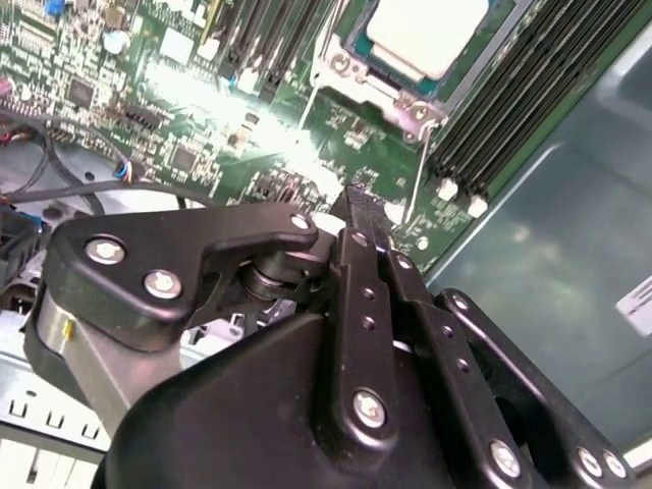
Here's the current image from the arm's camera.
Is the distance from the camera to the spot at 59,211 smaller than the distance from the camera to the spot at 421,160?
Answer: Nope
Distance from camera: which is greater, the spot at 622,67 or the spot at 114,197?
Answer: Comparing the spot at 622,67 with the spot at 114,197, the object at greater depth is the spot at 114,197.
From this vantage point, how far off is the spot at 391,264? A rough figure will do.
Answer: The camera is separated from the spot at 391,264 by 5 inches.
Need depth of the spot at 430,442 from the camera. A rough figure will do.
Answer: Judging by eye, the spot at 430,442 is 3 inches from the camera.
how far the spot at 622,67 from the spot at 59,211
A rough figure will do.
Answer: The distance separating the spot at 622,67 and the spot at 59,211 is roughly 13 inches.
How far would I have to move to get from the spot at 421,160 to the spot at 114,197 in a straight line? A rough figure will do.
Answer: The spot at 421,160 and the spot at 114,197 are 7 inches apart.
